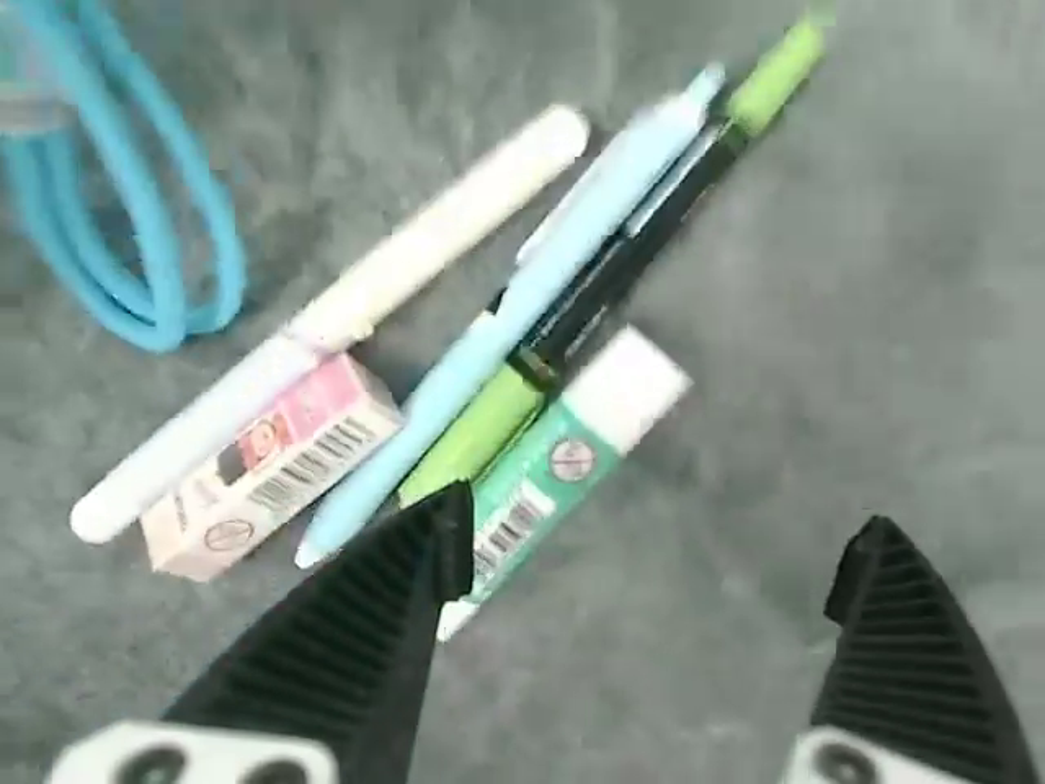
At its longest, the white pen at 329,327 measures roughly 5.6 inches.
The actual distance between the green-and-white tube at 564,459 and the green-and-black pen at 653,229 is close to 2.1 inches.
Side to side, the width of the white pen at 329,327 is about 0.5 inches.
